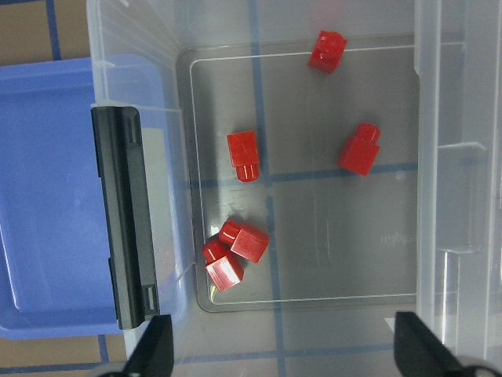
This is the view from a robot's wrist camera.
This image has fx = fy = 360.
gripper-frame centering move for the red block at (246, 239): 0.9 inches to the left, 1.2 inches down
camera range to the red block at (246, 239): 16.5 inches
